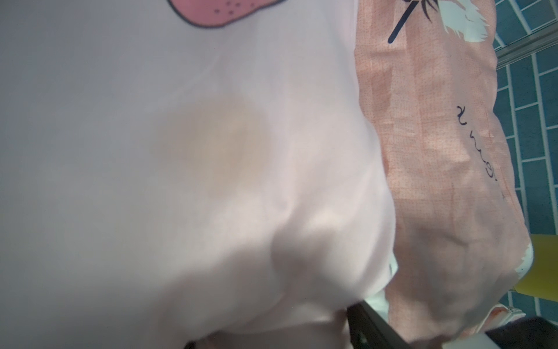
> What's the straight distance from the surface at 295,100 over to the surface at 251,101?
1.5 cm
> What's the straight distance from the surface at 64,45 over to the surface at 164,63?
3.0 cm
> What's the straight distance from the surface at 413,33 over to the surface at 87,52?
18.8 cm
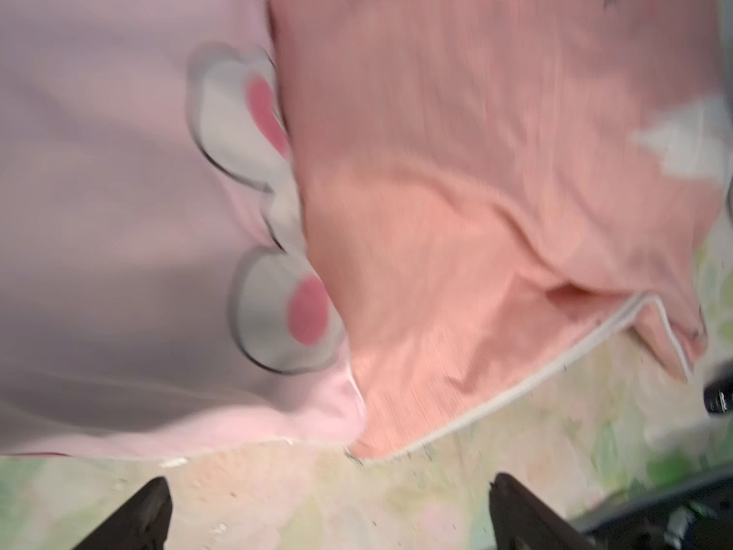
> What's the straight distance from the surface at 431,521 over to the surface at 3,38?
34.3 cm
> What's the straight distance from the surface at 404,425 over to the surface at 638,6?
27.9 cm
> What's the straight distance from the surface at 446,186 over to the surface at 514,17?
8.9 cm
